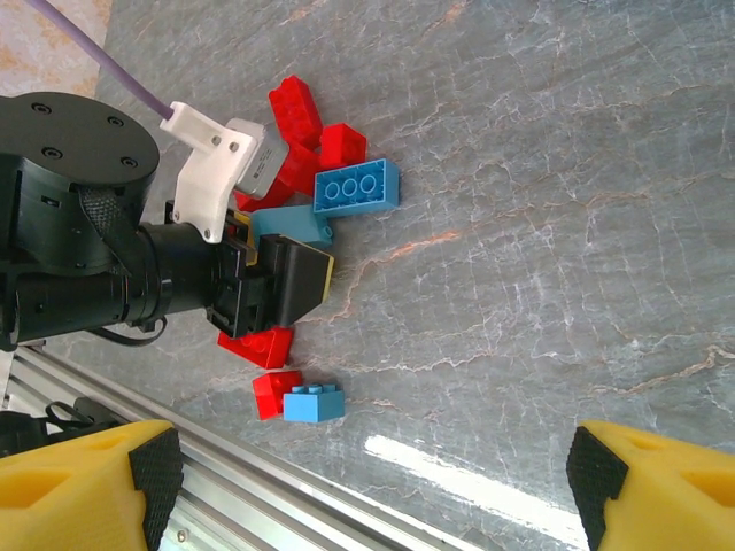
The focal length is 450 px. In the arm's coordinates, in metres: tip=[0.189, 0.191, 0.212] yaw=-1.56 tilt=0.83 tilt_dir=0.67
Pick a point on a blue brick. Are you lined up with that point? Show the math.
Blue brick: pixel (363, 188)
Going straight down, the gripper lands at: (566, 381)
Error right in the picture ≈ -0.124 m
Error up in the picture ≈ 0.134 m
Picture right, in the arm's axes = (cos(yaw), sin(yaw)) = (cos(-1.56), sin(-1.56)) = (0.011, -1.000)
Picture up, in the arm's axes = (-sin(yaw), cos(yaw)) = (1.000, 0.011)
Move = error right × picture right + error up × picture up = -0.124 × (0.011, -1.000) + 0.134 × (1.000, 0.011) = (0.133, 0.125) m
New position = tip + move = (0.189, 0.191) + (0.133, 0.125) = (0.322, 0.316) m
Length of the move = √(0.133² + 0.125²) = 0.183 m
Lined up (within 0.02 m)? 0.183 ≥ 0.02, so no
